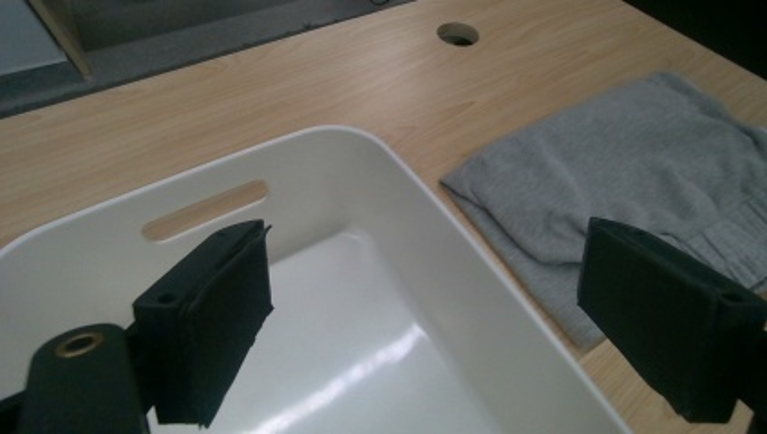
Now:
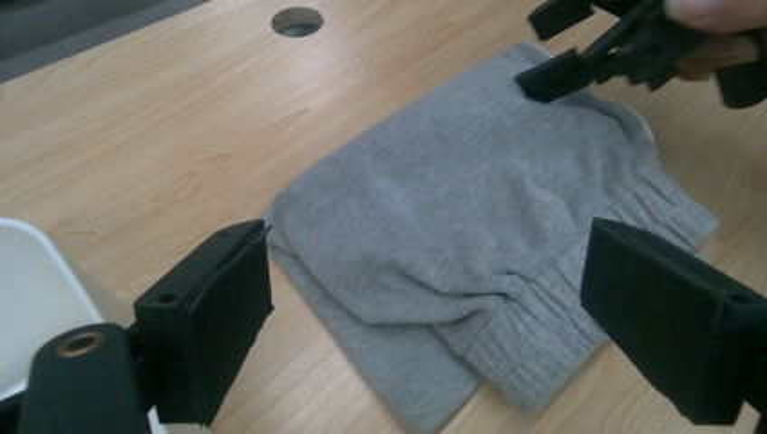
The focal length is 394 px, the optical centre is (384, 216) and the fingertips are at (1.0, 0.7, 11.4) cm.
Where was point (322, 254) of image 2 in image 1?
[507, 205]
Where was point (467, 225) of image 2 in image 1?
[622, 200]
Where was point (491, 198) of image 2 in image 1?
[641, 183]
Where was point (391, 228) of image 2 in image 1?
[565, 192]
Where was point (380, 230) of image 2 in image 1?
[556, 193]
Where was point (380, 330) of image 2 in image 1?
[548, 267]
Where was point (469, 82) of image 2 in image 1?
[623, 95]
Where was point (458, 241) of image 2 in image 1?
[616, 210]
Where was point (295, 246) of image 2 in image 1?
[483, 197]
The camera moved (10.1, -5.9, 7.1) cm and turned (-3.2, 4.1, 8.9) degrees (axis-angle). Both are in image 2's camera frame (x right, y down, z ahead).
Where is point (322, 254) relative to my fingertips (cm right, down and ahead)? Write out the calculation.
Match in image 1: (507, 205)
Lens distortion: small
Corrected for the turn = (507, 205) rotated by (3.2, -4.1, -8.9) degrees = (472, 167)
Shift in x = 472 - 322 = 150 px
Pixels from centre = 472 - 384 = 88 px
Depth = (focal length × move right - pixels from centre × move ahead) / shift = (394 × 10.1 - 88 × 7.1) / 150 = (3979.4 - 624.8) / 150 = 3354.6 / 150 = 22.4 cm
Right of the camera = (x - centre x) × depth / focal length = (322 - 384) × 22.4 / 394 = -3.5 cm
Down from the camera = (y - centre y) × depth / focal length = (254 - 216) × 22.4 / 394 = 2.2 cm
Offset = (right, down, depth) - fingertips = (-3.5, 2.2, 22.4) - (1.0, 0.7, 11.4) = (-4.5, 1.5, 11.0) cm
Would the fingertips close on that exact spot? no
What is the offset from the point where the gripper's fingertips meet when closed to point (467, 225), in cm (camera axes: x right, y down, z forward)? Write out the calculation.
Match in image 1: (622, 200)
Lens distortion: small
Corrected for the turn = (622, 200) rotated by (3.2, -4.1, -8.9) degrees = (580, 146)
Shift in x = 580 - 467 = 113 px
Pixels from centre = 580 - 384 = 196 px
Depth = (focal length × move right - pixels from centre × move ahead) / shift = (394 × 10.1 - 196 × 7.1) / 113 = (3979.4 - 1391.6) / 113 = 2587.8 / 113 = 22.9 cm
Right of the camera = (x - centre x) × depth / focal length = (467 - 384) × 22.9 / 394 = 4.8 cm
Down from the camera = (y - centre y) × depth / focal length = (225 - 216) × 22.9 / 394 = 0.5 cm
Offset = (right, down, depth) - fingertips = (4.8, 0.5, 22.9) - (1.0, 0.7, 11.4) = (3.8, -0.2, 11.5) cm
Would the fingertips close on that exact spot? no
